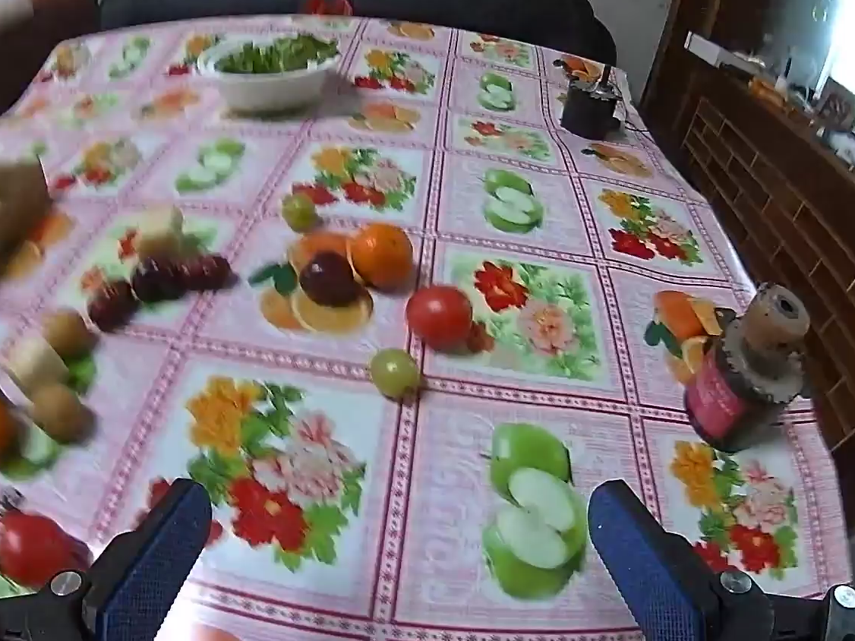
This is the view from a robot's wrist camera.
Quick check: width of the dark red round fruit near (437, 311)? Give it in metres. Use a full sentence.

The dark red round fruit near (437, 311) is approximately 0.034 metres in width.

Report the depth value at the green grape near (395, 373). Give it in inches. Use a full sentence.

From the viewpoint of this photo, the green grape near (395, 373) is 8.5 inches away.

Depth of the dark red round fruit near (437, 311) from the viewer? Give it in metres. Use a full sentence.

From the viewpoint of this photo, the dark red round fruit near (437, 311) is 0.233 metres away.

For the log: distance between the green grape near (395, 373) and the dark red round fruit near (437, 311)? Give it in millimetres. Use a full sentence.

As the crow flies, the green grape near (395, 373) to the dark red round fruit near (437, 311) is 40 millimetres.

